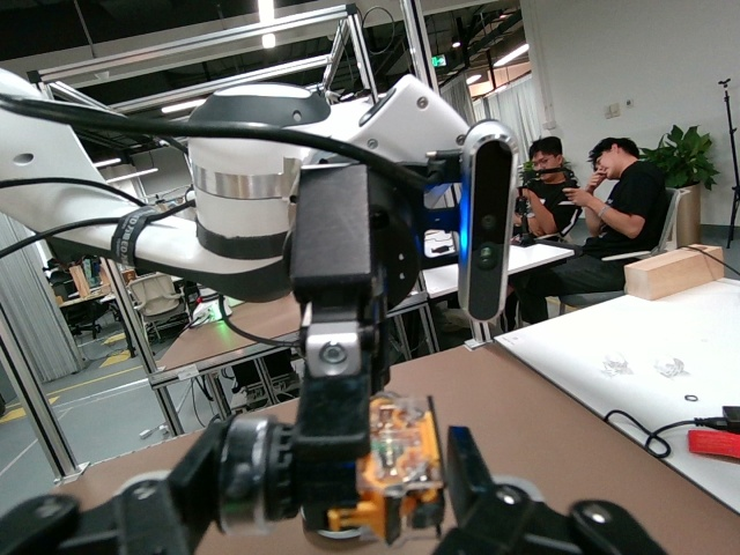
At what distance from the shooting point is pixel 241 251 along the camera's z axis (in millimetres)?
305

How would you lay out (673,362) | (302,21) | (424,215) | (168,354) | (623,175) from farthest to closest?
1. (623,175)
2. (168,354)
3. (302,21)
4. (673,362)
5. (424,215)

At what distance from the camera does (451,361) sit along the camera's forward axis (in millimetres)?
1231

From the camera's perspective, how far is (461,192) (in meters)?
0.222

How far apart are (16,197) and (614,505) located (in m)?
0.375

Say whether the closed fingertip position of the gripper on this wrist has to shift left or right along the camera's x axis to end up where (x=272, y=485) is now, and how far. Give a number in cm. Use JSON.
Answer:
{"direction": "left", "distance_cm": 1.8}

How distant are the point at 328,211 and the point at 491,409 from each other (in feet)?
2.872

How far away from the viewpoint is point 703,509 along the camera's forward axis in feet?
1.972

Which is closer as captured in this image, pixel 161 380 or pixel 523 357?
pixel 523 357

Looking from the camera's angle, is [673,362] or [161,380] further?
[161,380]

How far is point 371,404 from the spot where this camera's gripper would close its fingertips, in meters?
0.028

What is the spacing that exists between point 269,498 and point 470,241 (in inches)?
5.97

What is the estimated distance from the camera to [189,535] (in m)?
0.113

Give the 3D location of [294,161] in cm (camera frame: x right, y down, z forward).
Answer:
(-4.7, -7.0, 26.5)

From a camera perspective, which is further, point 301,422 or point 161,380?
point 161,380

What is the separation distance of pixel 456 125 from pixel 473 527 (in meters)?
0.203

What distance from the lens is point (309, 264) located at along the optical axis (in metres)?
0.164

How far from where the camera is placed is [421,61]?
1.109 metres

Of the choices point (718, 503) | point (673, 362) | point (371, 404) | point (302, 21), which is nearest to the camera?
point (371, 404)

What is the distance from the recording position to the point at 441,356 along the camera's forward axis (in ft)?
4.207

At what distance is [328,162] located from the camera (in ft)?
0.725

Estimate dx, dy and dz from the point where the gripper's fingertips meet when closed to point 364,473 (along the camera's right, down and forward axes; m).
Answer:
(0.009, -0.004, -0.037)

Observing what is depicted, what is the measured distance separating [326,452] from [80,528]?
0.061 metres

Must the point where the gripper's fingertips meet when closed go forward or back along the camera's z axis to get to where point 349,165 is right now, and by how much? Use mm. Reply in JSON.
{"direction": "forward", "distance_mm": 37}

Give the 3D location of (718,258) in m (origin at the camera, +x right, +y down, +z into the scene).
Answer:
(1.009, -0.061, 1.293)

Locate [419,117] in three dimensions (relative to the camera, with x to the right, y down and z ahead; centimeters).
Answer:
(2.5, -8.7, 24.1)

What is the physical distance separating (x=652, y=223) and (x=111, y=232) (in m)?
2.430
